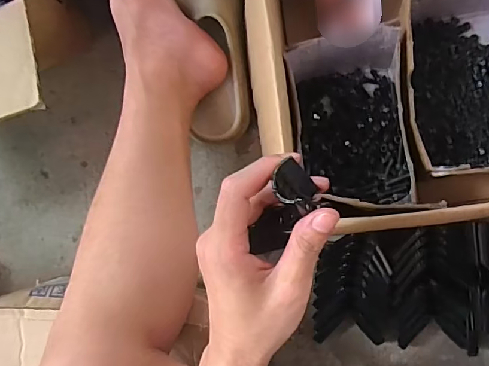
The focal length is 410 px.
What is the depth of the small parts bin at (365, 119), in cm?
47.9
